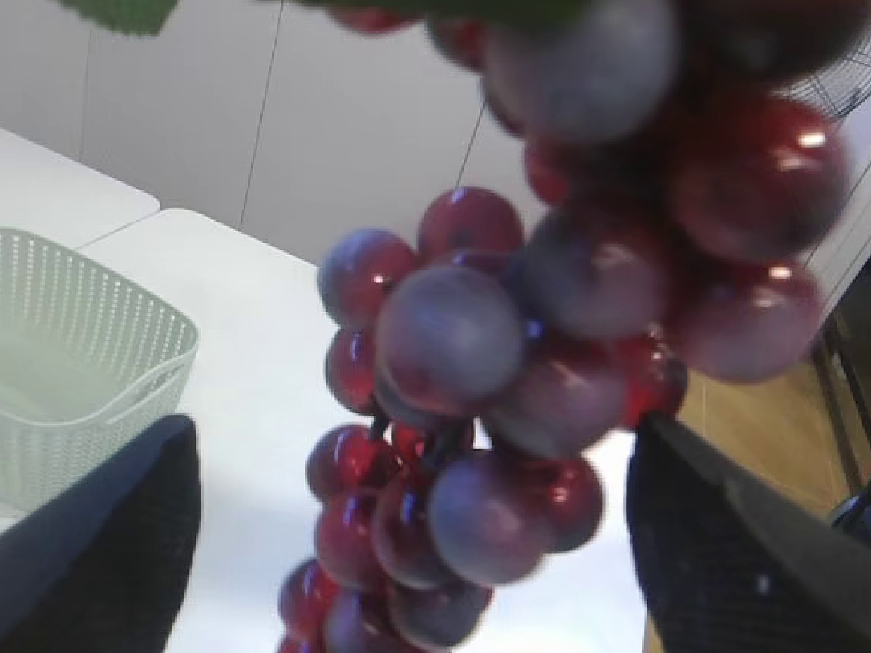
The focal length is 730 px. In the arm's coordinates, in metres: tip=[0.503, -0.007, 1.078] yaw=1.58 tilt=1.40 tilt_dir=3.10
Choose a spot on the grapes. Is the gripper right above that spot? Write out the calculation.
Grapes: pixel (490, 369)
Where the gripper would land: (414, 463)
Gap right in the image ≈ 0.000 m
Gap up in the image ≈ -0.014 m (measured in the arm's xy plane; from this camera angle, the point appears above the landing spot)
Image right, in the arm's axes = (cos(yaw), sin(yaw)) = (cos(1.58), sin(1.58)) = (-0.009, 1.000)
Image up, in the arm's axes = (-sin(yaw), cos(yaw)) = (-1.000, -0.009)
Move = gap right · image right + gap up · image up = 0.000 · (-0.009, 1.000) + (-0.014) · (-1.000, -0.009) = (0.014, 0.000) m
Goal = tip + move = (0.503, -0.007) + (0.014, 0.000) = (0.517, -0.007) m
Length of the move = √(0.014² + 0.000²) = 0.014 m
Lined up (within 0.02 m)? 0.014 < 0.02, so yes
